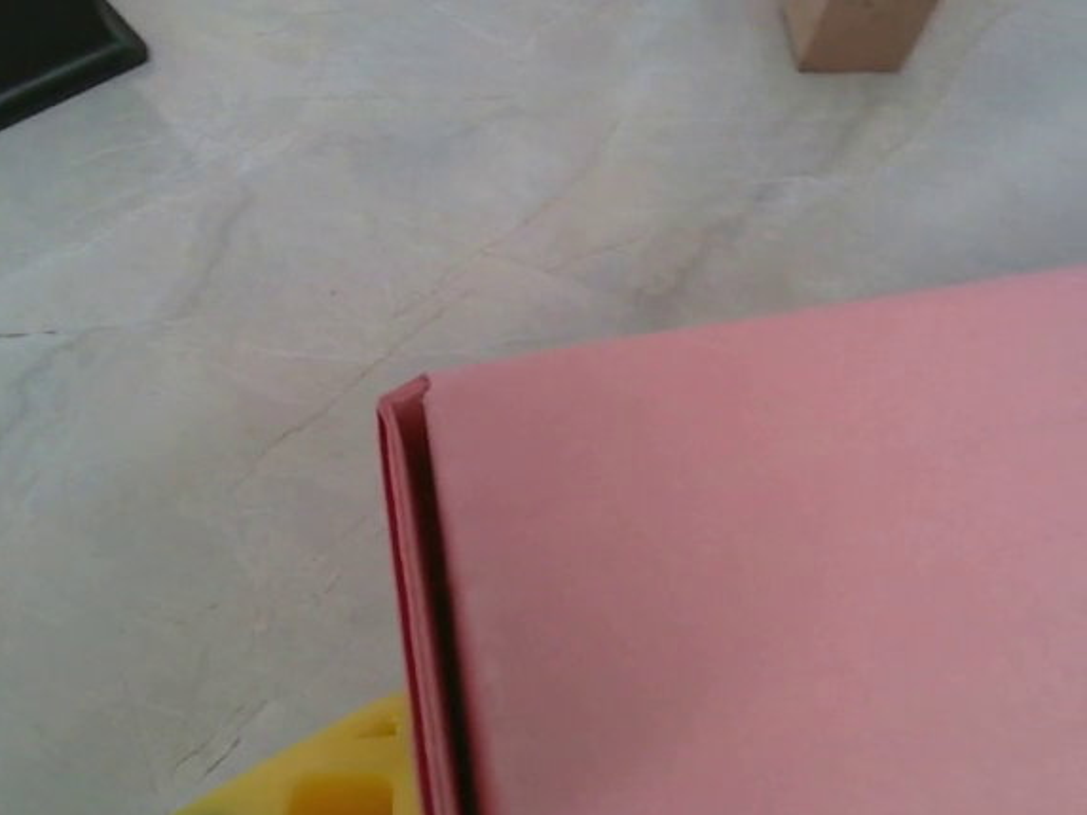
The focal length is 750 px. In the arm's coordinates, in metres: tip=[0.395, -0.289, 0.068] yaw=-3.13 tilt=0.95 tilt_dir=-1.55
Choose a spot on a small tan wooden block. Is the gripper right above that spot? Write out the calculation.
Small tan wooden block: pixel (841, 36)
Going straight down, the gripper lands at: (475, 775)
Error right in the picture ≈ 0.102 m
Error up in the picture ≈ 0.185 m
Picture right, in the arm's axes = (cos(yaw), sin(yaw)) = (cos(-3.13), sin(-3.13)) = (-1.000, -0.012)
Picture up, in the arm's axes = (-sin(yaw), cos(yaw)) = (0.012, -1.000)
Move = error right × picture right + error up × picture up = 0.102 × (-1.000, -0.012) + 0.185 × (0.012, -1.000) = (-0.100, -0.186) m
New position = tip + move = (0.395, -0.289) + (-0.100, -0.186) = (0.295, -0.475) m
Distance to move = √((-0.100)² + (-0.186)²) = 0.211 m
Lined up (within 0.02 m)? 0.211 ≥ 0.02, so no
